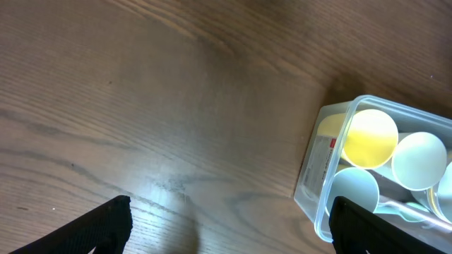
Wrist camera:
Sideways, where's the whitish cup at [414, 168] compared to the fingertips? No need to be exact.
245 millimetres to the right
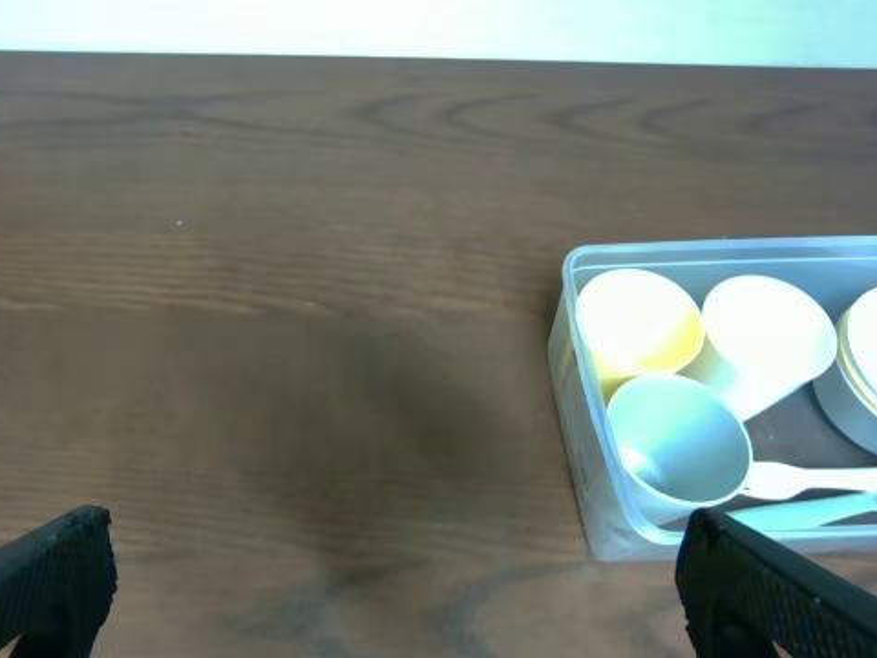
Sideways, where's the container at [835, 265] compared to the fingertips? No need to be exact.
303 millimetres to the right
